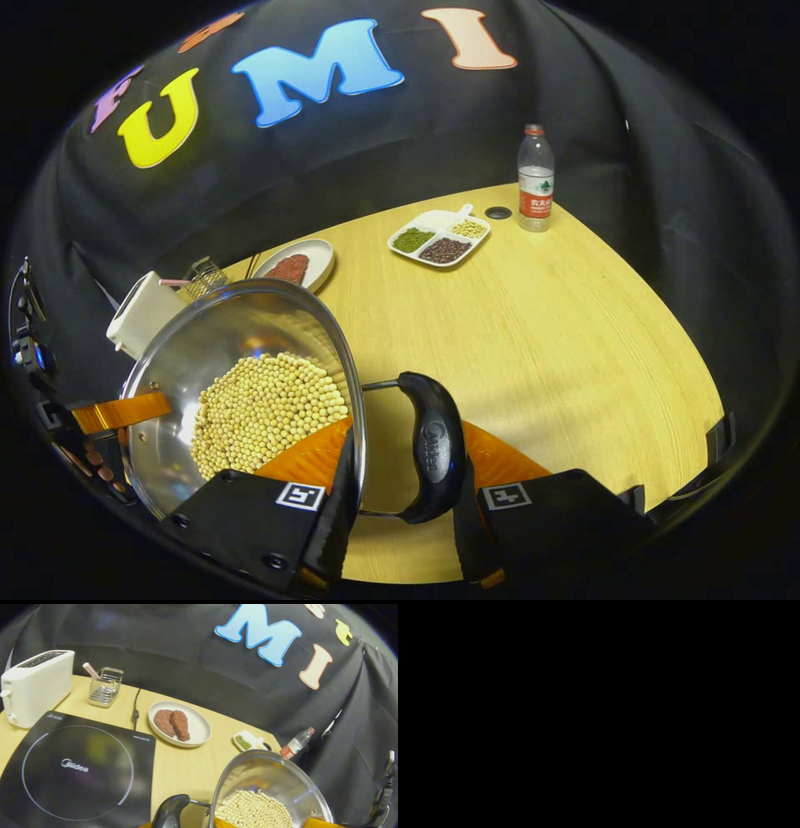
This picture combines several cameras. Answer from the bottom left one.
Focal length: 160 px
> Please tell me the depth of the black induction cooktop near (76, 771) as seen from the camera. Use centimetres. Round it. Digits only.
19
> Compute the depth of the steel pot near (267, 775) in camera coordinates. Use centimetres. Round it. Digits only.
23
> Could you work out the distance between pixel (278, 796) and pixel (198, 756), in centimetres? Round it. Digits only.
26
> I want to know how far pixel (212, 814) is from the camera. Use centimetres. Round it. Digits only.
10
